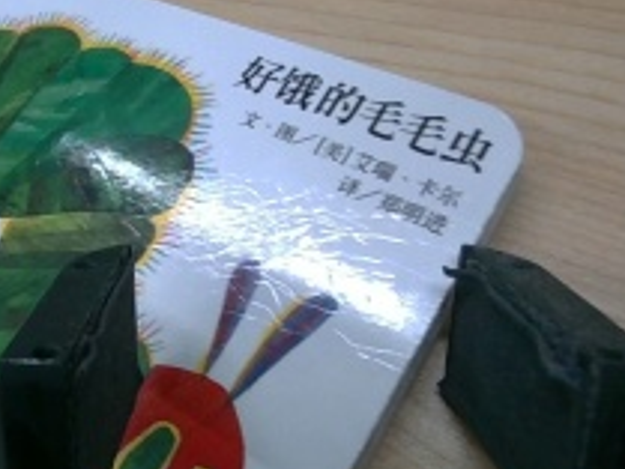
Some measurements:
Input: Report the depth value at the surface at <315, 297>.
[A] 0.10 metres
[B] 0.05 metres
[C] 0.01 metres
[D] 0.02 metres
Output: [A]
Input: Say how far the cover @ <55, 162> is from the surface at <515, 374>.
[A] 0.10 metres
[B] 0.19 metres
Output: [A]
Input: In this picture, how far from the camera is the cover @ <55, 162>?
[A] 0.04 metres
[B] 0.07 metres
[C] 0.25 metres
[D] 0.14 metres
Output: [D]
Input: What's the length of the vector from the surface at <539, 467> to the surface at <545, 213>?
[A] 0.06 metres
[B] 0.03 metres
Output: [A]
Input: Okay, the surface at <545, 213> versus the surface at <515, 374>: which one's closer to the camera?
[A] the surface at <515, 374>
[B] the surface at <545, 213>
Output: [A]
